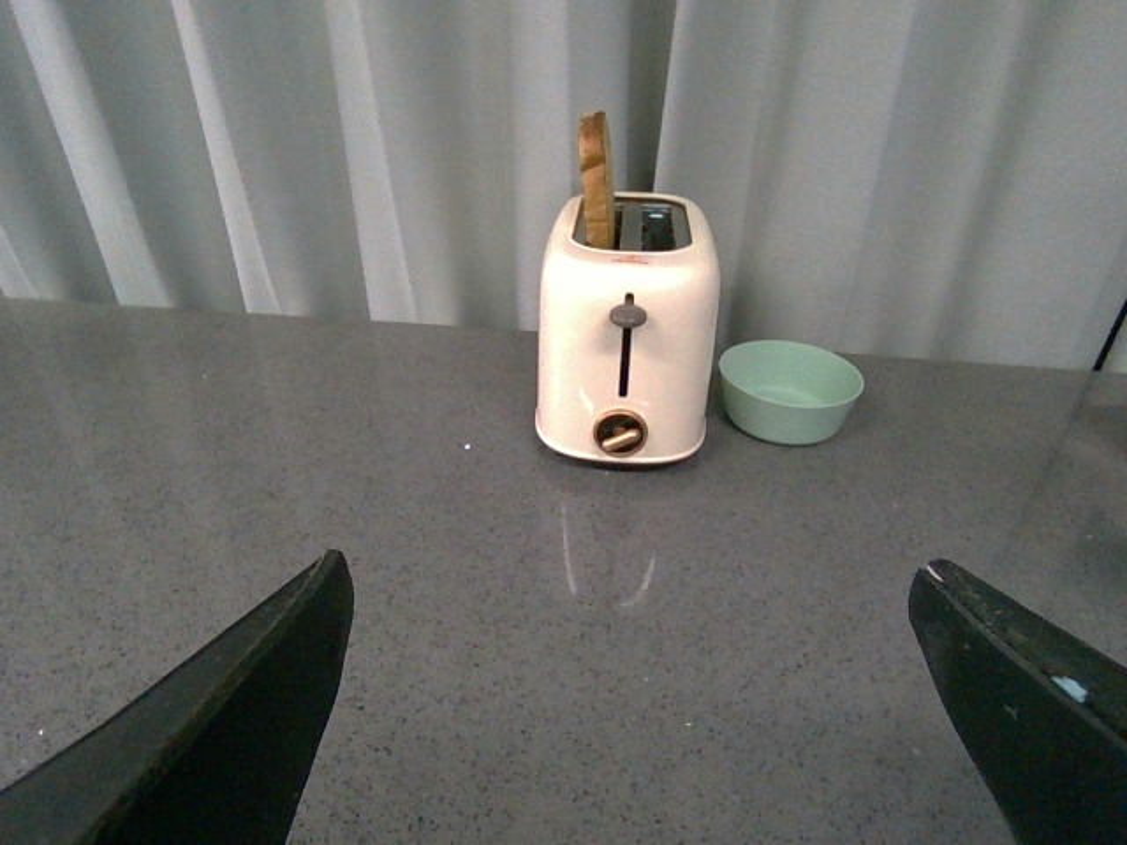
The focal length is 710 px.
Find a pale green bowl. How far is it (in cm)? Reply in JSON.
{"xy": [789, 389], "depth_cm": 65.7}
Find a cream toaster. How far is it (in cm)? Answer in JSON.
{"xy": [629, 330], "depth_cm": 47.0}
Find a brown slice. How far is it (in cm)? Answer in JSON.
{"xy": [597, 180], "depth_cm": 50.4}
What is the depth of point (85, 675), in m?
0.380
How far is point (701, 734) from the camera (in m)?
0.354
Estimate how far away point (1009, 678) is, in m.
0.080
